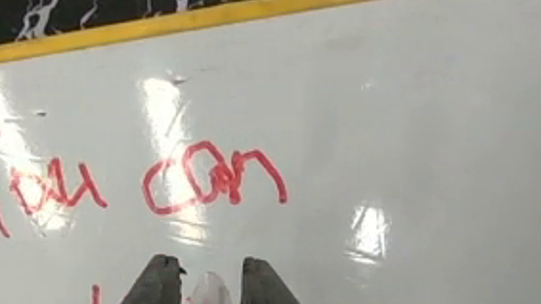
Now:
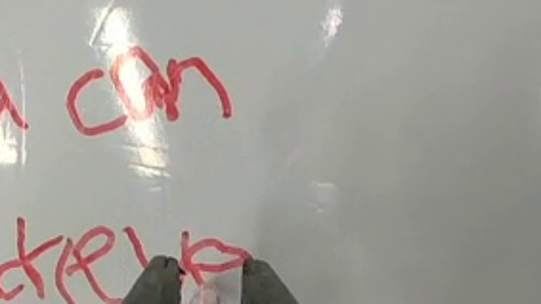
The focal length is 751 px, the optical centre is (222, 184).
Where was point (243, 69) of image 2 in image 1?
[297, 160]
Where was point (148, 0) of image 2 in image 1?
[216, 101]
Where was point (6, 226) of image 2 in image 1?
[82, 293]
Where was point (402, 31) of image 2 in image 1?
[435, 130]
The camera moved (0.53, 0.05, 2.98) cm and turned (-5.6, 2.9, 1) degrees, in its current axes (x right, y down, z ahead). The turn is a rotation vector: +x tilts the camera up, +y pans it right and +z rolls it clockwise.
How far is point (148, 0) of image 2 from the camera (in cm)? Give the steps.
In image 1: (216, 101)
Lens distortion: small
With the camera's turn undone = (216, 101) rotated by (5.6, -2.9, -1) degrees = (175, 26)
Parallax in x = 175 - 148 = 27 px
Pixels from centre = 175 - 222 = -47 px
Depth = (focal length · move right - pixels from centre · move ahead) / parallax = (751 · 0.53 - (-47) · 2.98) / 27 = (398.03 - (-140.06)) / 27 = 538.09 / 27 = 19.9 cm
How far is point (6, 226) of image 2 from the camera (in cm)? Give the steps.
In image 1: (82, 293)
Lens distortion: small
With the camera's turn undone = (82, 293) rotated by (5.6, -2.9, -1) degrees = (45, 222)
Parallax in x = 45 - 6 = 39 px
Pixels from centre = 45 - 222 = -177 px
Depth = (focal length · move right - pixels from centre · move ahead) / parallax = (751 · 0.53 - (-177) · 2.98) / 39 = (398.03 - (-527.46)) / 39 = 925.49 / 39 = 23.7 cm
